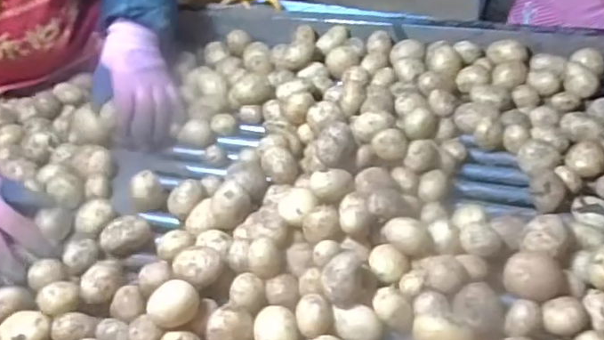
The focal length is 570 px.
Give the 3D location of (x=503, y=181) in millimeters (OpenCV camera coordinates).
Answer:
(255, 14, 716)

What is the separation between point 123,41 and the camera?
2.601 ft

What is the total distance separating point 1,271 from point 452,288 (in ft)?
1.598

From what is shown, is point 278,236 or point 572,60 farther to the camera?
point 572,60

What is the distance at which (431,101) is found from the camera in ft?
2.618

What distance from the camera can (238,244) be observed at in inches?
25.18

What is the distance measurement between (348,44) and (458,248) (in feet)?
1.389

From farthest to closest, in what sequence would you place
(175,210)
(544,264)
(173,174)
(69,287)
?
(173,174) → (175,210) → (69,287) → (544,264)

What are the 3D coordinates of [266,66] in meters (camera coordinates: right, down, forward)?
(-0.054, -0.159, 0.882)

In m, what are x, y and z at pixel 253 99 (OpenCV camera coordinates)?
(-0.070, -0.102, 0.829)

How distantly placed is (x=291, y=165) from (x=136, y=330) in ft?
0.862

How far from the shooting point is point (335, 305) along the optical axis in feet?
1.891

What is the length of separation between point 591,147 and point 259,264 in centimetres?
43.5

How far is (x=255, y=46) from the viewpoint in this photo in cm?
92.1

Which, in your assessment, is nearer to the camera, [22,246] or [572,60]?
[22,246]

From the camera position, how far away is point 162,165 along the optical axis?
2.634ft

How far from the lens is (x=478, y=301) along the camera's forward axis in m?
0.554

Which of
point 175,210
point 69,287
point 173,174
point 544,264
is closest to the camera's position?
point 544,264

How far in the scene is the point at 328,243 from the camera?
0.609 m

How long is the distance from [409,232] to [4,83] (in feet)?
2.094

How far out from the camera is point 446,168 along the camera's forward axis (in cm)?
71.8

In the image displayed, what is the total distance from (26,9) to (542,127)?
2.294ft

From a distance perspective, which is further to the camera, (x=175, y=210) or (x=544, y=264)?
(x=175, y=210)
